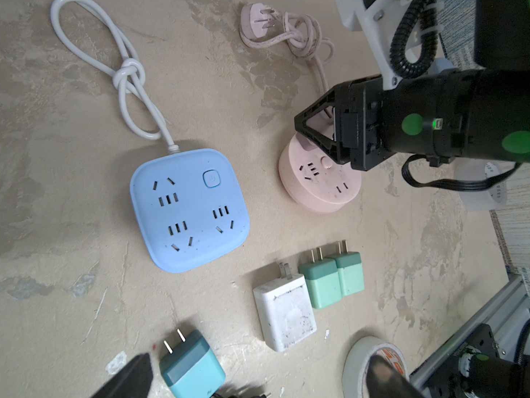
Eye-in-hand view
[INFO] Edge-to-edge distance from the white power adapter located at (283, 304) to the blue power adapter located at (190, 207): 4.7 cm
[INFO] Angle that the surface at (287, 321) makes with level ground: 0°
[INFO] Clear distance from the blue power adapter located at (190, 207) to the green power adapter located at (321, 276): 8.5 cm
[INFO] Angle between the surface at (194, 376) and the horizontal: 3°
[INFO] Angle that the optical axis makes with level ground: 61°
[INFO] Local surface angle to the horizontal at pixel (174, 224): 3°
